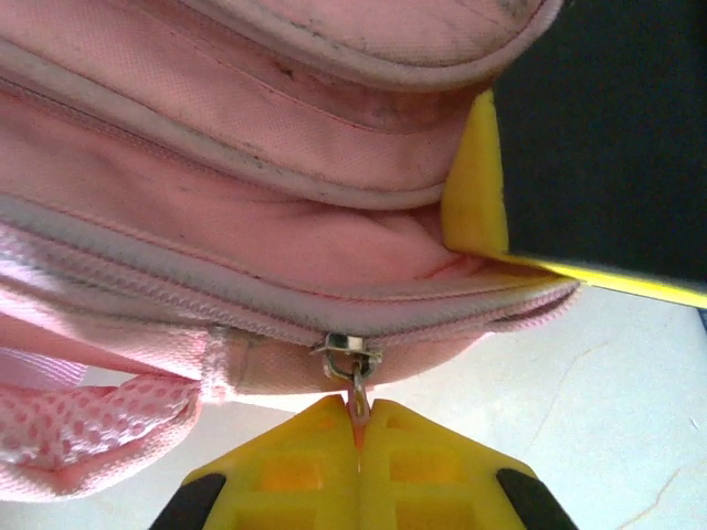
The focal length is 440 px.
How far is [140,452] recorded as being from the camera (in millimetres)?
93

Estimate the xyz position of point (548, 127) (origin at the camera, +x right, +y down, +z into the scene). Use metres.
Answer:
(0.033, -0.023, 0.073)

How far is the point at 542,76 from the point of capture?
7.5 cm

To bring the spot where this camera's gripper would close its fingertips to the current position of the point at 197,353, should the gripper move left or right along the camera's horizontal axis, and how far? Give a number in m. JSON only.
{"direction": "left", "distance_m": 0.031}

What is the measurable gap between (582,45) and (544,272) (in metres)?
0.042

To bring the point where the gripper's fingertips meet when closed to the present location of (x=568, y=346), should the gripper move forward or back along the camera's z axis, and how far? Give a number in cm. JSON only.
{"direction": "forward", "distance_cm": 7.1}

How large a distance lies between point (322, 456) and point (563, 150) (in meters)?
0.063

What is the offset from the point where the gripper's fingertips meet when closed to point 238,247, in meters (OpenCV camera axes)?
(-0.027, -0.038, 0.001)

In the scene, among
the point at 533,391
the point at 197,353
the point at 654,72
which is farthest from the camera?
the point at 533,391

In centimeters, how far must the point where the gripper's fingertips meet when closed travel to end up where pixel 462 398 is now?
7.1

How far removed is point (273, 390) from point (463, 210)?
2.16 inches

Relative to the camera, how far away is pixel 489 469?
6.3cm

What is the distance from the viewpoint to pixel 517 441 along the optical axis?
156 mm

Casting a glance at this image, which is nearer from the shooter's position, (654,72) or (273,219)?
(654,72)

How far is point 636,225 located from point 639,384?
14.3 centimetres

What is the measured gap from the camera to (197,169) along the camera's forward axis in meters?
0.093

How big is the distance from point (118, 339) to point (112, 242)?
0.020 metres

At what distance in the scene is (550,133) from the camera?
2.86 inches

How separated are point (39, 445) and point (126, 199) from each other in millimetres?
51

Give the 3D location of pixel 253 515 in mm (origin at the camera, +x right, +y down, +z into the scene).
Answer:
(-13, 33, 57)

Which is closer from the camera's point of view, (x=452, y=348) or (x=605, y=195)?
(x=605, y=195)

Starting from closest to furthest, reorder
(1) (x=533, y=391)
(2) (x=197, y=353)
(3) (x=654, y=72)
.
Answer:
(3) (x=654, y=72) → (2) (x=197, y=353) → (1) (x=533, y=391)

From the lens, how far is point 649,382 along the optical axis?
0.172 m

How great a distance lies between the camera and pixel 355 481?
6.1 cm

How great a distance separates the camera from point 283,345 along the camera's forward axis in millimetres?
86

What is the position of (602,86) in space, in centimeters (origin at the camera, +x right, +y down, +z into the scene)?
(3.8, -2.7, 6.6)
